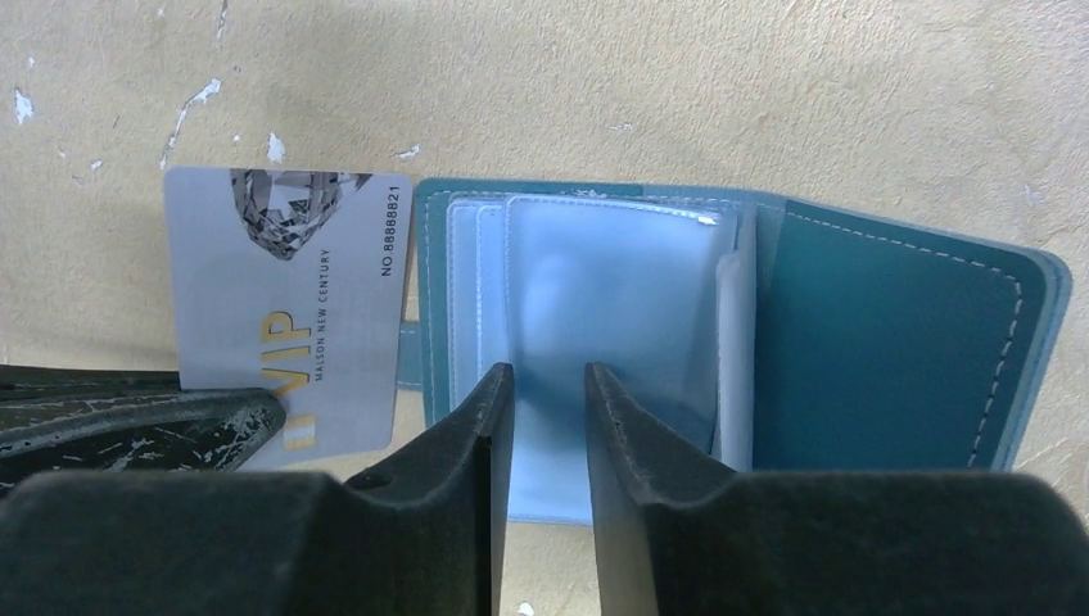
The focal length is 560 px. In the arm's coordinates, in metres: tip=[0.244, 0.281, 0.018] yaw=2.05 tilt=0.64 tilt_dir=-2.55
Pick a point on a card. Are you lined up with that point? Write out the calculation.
Card: at (289, 238)
Spot straight below the gripper: (549, 374)
Offset right in the picture: about -0.062 m
Offset up in the picture: about 0.038 m
Picture right, in the arm's axes = (cos(yaw), sin(yaw)) = (cos(2.05), sin(2.05)) = (-0.461, 0.887)
Picture up, in the arm's axes = (-sin(yaw), cos(yaw)) = (-0.887, -0.461)
Move = offset right * picture right + offset up * picture up = -0.062 * (-0.461, 0.887) + 0.038 * (-0.887, -0.461) = (-0.005, -0.073) m
Target = tip + move = (0.244, 0.281) + (-0.005, -0.073) = (0.239, 0.208) m
Length of the move = sqrt((-0.005)^2 + (-0.073)^2) = 0.073 m
Lined up (within 0.02 m)? 0.073 >= 0.02, so no
